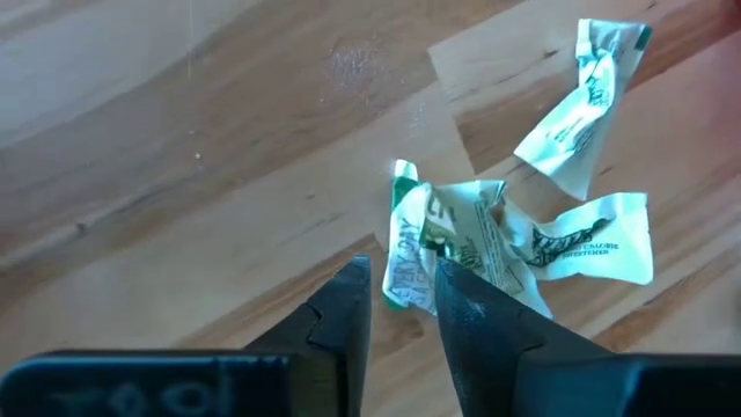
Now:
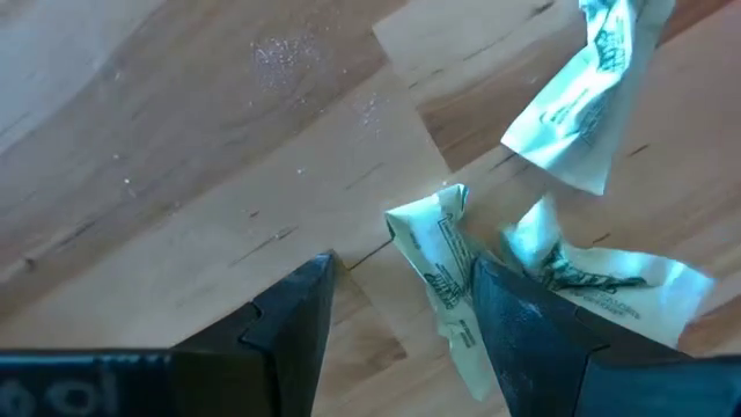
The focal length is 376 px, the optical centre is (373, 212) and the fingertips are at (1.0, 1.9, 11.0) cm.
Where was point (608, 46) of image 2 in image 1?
[596, 88]
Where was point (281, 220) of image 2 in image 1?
[335, 205]
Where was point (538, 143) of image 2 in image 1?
[544, 155]
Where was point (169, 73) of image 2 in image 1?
[255, 63]
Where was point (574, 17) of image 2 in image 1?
[572, 64]
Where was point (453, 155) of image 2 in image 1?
[477, 161]
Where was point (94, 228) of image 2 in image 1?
[151, 200]
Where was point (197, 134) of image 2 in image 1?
[271, 120]
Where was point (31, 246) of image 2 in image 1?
[86, 211]
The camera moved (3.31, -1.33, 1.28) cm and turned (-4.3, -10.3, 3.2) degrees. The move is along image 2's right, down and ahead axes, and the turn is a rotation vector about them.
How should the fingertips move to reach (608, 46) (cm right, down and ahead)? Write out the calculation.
Match in image 1: (596, 88)
Lens distortion: small
Without the rotation = (596, 88) rotated by (4.3, 10.3, -3.2) degrees = (699, 19)
Shift in x = 699 - 608 = 91 px
Pixels from centre = 699 - 373 = 326 px
Depth = (focal length * move right - pixels from centre * move ahead) / shift = (376 * 3.31 - 326 * 1.28) / 91 = (1244.56 - 417.28) / 91 = 827.28 / 91 = 9.1 cm
Right of the camera = (x - centre x) * depth / focal length = (608 - 373) * 9.1 / 376 = 5.7 cm
Down from the camera = (y - centre y) * depth / focal length = (46 - 212) * 9.1 / 376 = -4.0 cm
Offset = (right, down, depth) - fingertips = (5.7, -4.0, 9.1) - (1.0, 1.9, 11.0) = (4.7, -5.9, -1.9) cm
If I closed now, would that point be between the fingertips? no
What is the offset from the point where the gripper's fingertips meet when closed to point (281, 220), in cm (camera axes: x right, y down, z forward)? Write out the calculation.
Match in image 1: (335, 205)
Lens distortion: small
Without the rotation = (335, 205) rotated by (4.3, 10.3, -3.2) degrees = (402, 177)
Shift in x = 402 - 281 = 121 px
Pixels from centre = 402 - 373 = 29 px
Depth = (focal length * move right - pixels from centre * move ahead) / shift = (376 * 3.31 - 29 * 1.28) / 121 = (1244.56 - 37.12) / 121 = 1207.44 / 121 = 10.0 cm
Right of the camera = (x - centre x) * depth / focal length = (281 - 373) * 10.0 / 376 = -2.4 cm
Down from the camera = (y - centre y) * depth / focal length = (220 - 212) * 10.0 / 376 = 0.2 cm
Offset = (right, down, depth) - fingertips = (-2.4, 0.2, 10.0) - (1.0, 1.9, 11.0) = (-3.4, -1.7, -1.0) cm
If I closed now, would that point be between the fingertips? no
